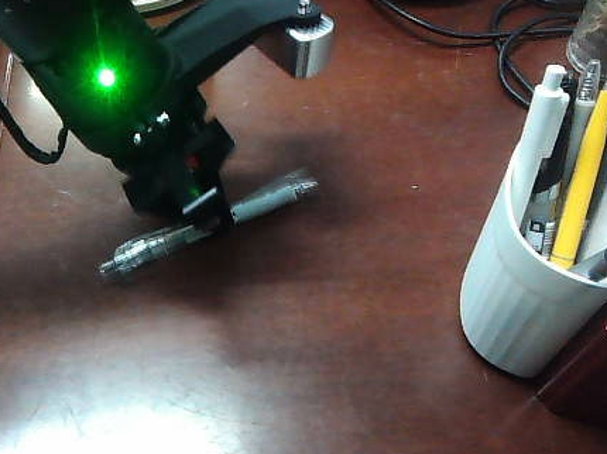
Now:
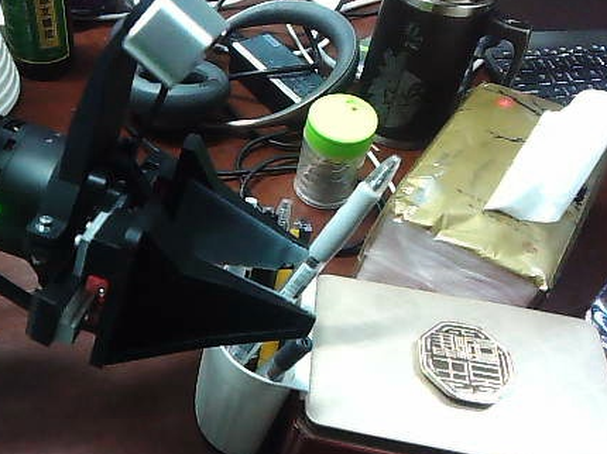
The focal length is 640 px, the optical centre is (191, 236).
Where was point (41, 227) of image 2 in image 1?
moved
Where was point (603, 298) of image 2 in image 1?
out of view
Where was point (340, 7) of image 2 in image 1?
out of view
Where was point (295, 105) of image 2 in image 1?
out of view
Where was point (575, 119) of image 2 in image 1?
out of view
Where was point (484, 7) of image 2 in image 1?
out of view
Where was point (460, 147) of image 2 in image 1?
out of view
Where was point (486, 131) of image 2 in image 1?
out of view
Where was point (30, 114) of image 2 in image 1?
out of view
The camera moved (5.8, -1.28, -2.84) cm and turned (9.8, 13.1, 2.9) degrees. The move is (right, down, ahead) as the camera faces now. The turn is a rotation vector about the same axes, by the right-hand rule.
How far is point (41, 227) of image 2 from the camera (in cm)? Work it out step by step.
Match in image 1: it moved, so can't triangulate
Depth ≈ 23.9 cm
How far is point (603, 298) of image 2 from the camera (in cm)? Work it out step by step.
Match in image 1: out of view, so can't triangulate
Depth ≈ 44.3 cm
